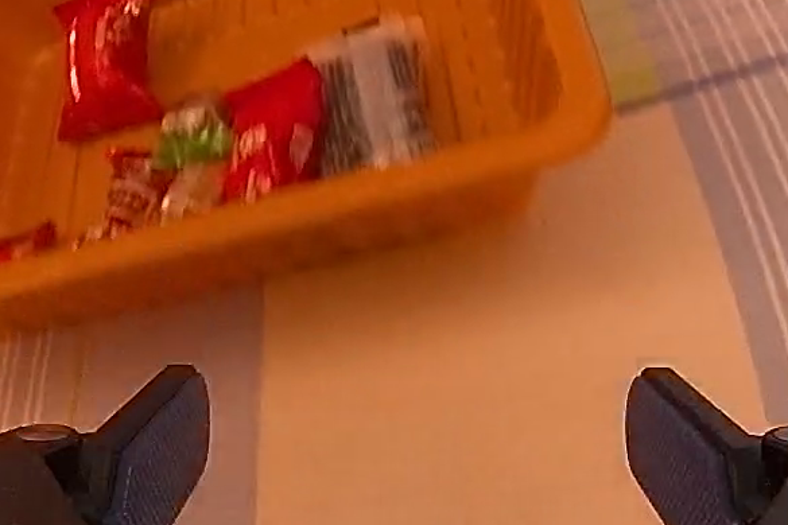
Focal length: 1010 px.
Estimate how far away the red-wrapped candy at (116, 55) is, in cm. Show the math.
Actual size: about 3.4 cm
Edge pixels: (65, 57), (148, 54)
Size in pixels = sqrt((148 - 65)^2 + (57 - 54)^2) = 83 px
Depth = focal length * actual size / size in pixels = 1010 * 3.4 / 83 = 41.4 cm
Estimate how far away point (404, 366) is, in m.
0.297
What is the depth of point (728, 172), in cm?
30.9
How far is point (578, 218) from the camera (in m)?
0.315
